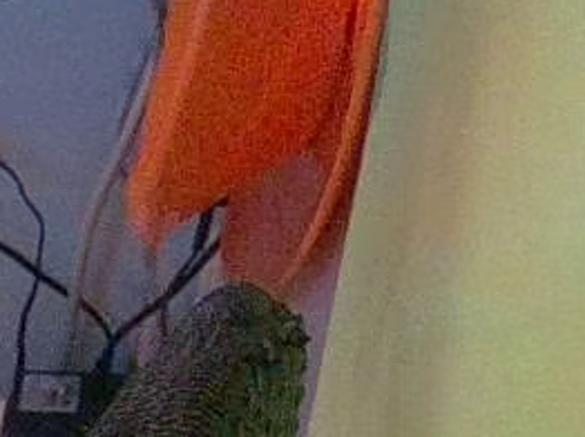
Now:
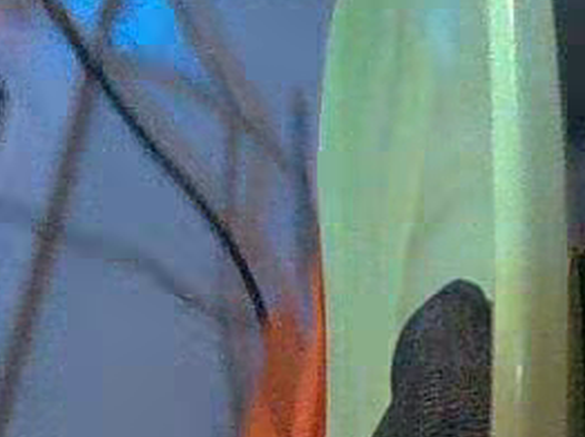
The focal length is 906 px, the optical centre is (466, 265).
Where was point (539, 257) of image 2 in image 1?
moved
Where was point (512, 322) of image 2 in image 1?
moved
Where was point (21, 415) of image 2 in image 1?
out of view
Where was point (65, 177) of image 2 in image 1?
out of view
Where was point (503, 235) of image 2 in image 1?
moved
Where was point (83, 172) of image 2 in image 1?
out of view
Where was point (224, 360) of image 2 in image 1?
out of view
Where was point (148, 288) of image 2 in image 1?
out of view
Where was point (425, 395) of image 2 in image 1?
on the gripper
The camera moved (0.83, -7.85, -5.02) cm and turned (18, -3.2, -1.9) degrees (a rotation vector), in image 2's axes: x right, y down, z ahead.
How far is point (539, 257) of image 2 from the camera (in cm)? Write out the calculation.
In image 1: it moved, so can't triangulate
Depth by eye ≈ 6.6 cm
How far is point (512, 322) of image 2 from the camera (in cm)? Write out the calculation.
In image 1: it moved, so can't triangulate
Depth by eye ≈ 6.5 cm
